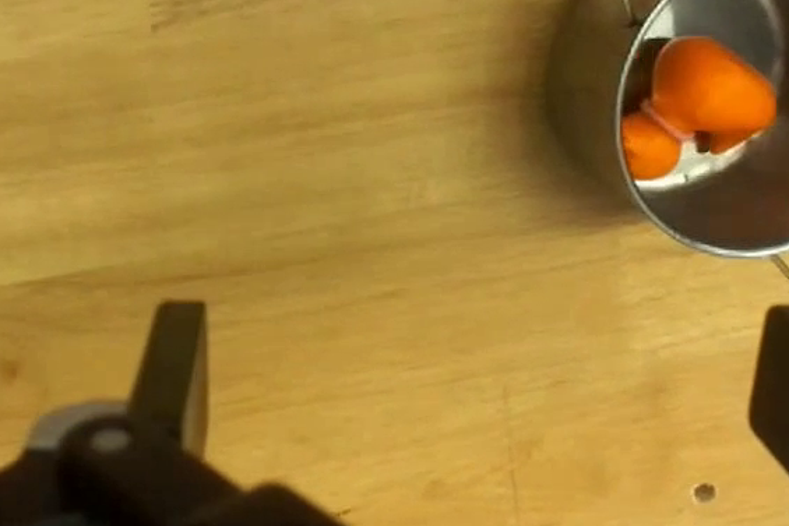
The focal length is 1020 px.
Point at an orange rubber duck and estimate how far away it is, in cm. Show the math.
Pixel: (710, 98)
Edge pixels: (667, 43), (708, 149)
Size in pixels = sqrt((708 - 667)^2 + (149 - 43)^2) = 114 px
Real size: about 4.0 cm
Distance = focal length * real size / size in pixels = 1020 * 4.0 / 114 = 35.8 cm
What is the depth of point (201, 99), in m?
0.353
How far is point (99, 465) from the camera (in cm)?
11.0
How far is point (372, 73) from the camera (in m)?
0.356
